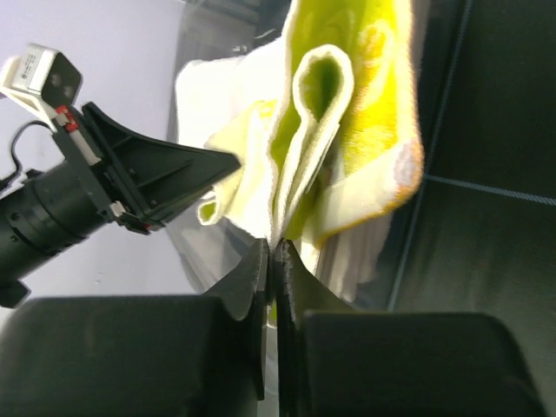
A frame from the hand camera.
1. Along the camera's depth axis, how much farther is the point at (3, 85) than the point at (362, 173)? Use a full sentence.
Behind the point at (362, 173), at a greater camera distance, sits the point at (3, 85), by 4.2 in.
2. Does the gap between the lens and the point at (216, 269) exceed 10 in? Yes or no?
yes
3. Depth comparison between the point at (248, 31) and the point at (523, 111): which is farther? Use a full sentence.
Of the point at (248, 31) and the point at (523, 111), the one sitting further away is the point at (248, 31).
4. what is distance of the point at (520, 301) to the camera
Use a full sentence.
The camera sees the point at (520, 301) at a depth of 6.3 in.
5. distance from camera to the point at (489, 109)? Use a full sentence.
Looking through the camera, the point at (489, 109) is about 7.0 in away.
